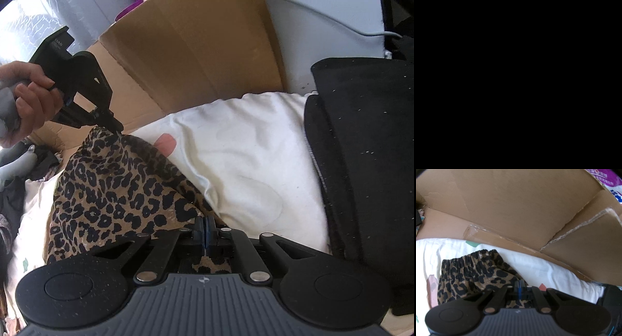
Input: Point (252, 261) to point (219, 146), how far in mm? Answer in JSON.
Output: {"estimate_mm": 188}
Input: The black garment located at (362, 155) to the white sheet located at (246, 155), how far in mm? Answer in JSON.
Output: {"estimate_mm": 128}
Input: Point (103, 251) to point (138, 56), how far in mm? Answer in JSON.
Output: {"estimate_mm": 307}
Input: Point (180, 137) to point (345, 156), how far in mm? Answer in JSON.
Output: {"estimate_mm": 225}
Input: What distance separates the white sheet located at (246, 155) from the camera in mm? Answer in JSON.
Output: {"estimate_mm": 212}
Input: For this image, determine the depth of the black garment located at (362, 155). Measure in mm. Answer in JSON.
Output: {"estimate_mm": 127}
Input: For this image, determine the depth of point (180, 137). Measure in mm. Answer in JSON.
Output: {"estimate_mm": 283}
